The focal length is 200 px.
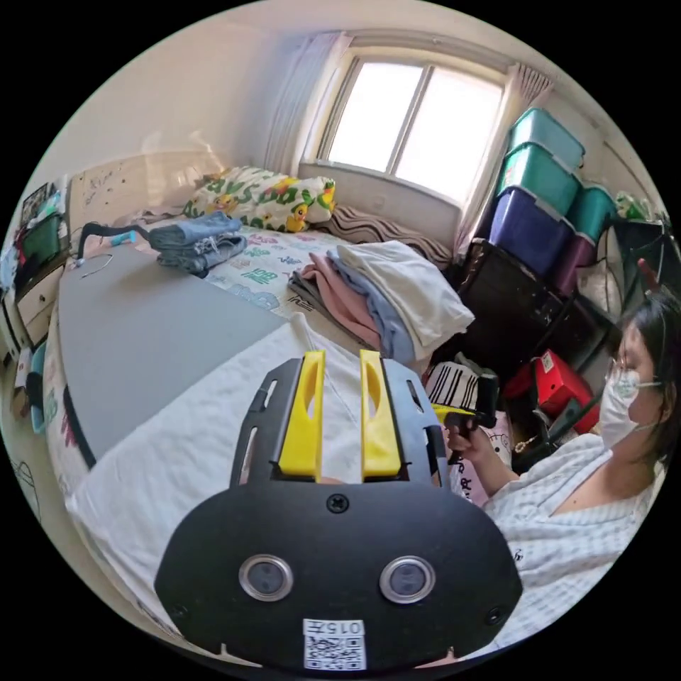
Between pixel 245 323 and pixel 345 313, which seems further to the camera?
pixel 345 313

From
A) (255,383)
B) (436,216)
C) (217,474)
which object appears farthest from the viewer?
(436,216)

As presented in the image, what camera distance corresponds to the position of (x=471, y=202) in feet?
3.603

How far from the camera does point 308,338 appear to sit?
1.500ft

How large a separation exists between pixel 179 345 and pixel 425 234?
6.334 ft

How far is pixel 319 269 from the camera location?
1.998ft

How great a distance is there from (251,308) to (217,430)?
360mm

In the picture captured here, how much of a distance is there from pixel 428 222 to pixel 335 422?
1.891 m

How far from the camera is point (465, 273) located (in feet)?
3.669

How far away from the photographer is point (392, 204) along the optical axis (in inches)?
61.66

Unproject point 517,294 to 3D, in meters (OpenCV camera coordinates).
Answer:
(1.032, -0.320, 0.879)

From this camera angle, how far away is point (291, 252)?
925 millimetres

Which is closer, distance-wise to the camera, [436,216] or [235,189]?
[235,189]

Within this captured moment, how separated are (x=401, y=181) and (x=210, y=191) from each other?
66.44 inches

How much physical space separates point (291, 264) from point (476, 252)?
1.112m

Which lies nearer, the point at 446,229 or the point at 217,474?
the point at 217,474

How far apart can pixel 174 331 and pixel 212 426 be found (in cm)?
29.0

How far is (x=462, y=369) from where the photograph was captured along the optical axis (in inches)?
41.04

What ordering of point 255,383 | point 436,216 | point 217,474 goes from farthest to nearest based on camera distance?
point 436,216
point 255,383
point 217,474

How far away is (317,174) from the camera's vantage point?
5.333ft

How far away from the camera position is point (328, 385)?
0.375 metres

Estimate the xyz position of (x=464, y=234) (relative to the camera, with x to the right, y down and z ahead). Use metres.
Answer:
(0.957, -0.895, 1.247)

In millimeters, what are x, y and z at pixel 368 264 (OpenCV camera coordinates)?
(77, -248, 561)
